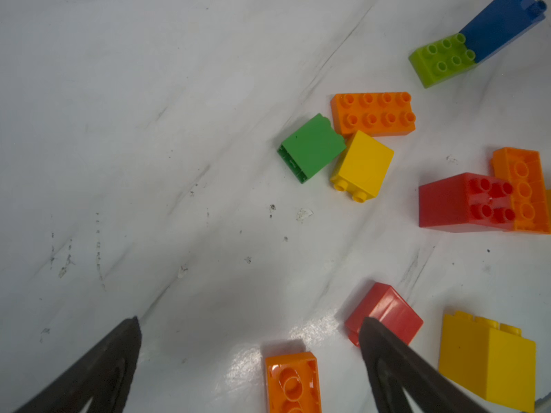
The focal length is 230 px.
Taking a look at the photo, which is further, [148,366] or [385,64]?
[385,64]

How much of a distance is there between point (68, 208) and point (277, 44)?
0.641 ft

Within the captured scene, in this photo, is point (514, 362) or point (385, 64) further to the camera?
point (385, 64)

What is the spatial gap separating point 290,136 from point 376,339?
12.1cm

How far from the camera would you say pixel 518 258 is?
0.691 feet

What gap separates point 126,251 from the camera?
14.4 cm

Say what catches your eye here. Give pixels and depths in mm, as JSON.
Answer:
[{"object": "red brick", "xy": [385, 314], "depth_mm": 161}, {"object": "upturned orange brick", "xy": [291, 379], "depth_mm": 144}]

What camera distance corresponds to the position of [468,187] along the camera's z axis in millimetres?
164

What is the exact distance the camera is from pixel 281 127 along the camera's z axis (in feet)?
0.594

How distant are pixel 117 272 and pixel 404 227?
0.689 ft

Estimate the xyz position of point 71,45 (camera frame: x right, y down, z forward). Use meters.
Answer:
(-0.152, -0.112, 0.154)

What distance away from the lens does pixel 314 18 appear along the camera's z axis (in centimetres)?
20.3

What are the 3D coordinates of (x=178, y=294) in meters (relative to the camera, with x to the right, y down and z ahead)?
(-0.064, 0.054, 0.148)

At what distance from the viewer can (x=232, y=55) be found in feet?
0.595

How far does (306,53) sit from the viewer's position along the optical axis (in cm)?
19.6

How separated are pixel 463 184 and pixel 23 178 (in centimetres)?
29.0

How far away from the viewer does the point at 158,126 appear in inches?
6.31
